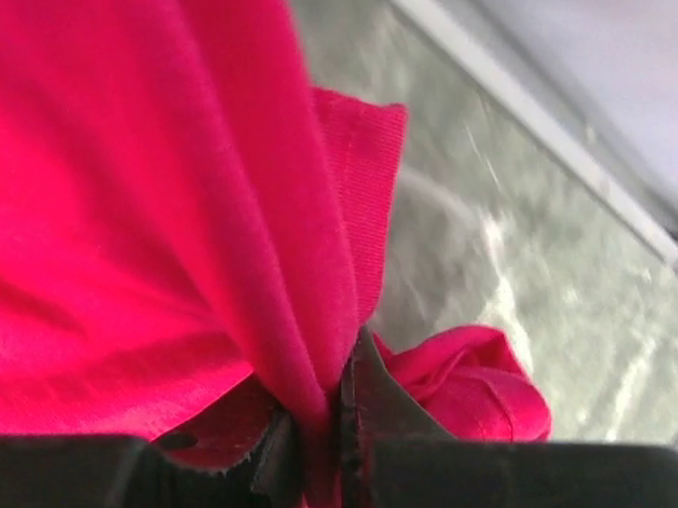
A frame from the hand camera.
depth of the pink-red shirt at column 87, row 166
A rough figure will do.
That's 5 inches.
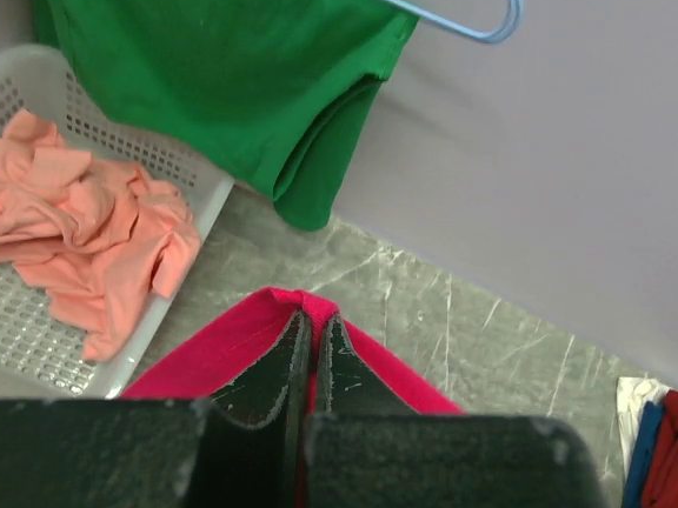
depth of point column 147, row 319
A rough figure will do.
That's 16 inches.
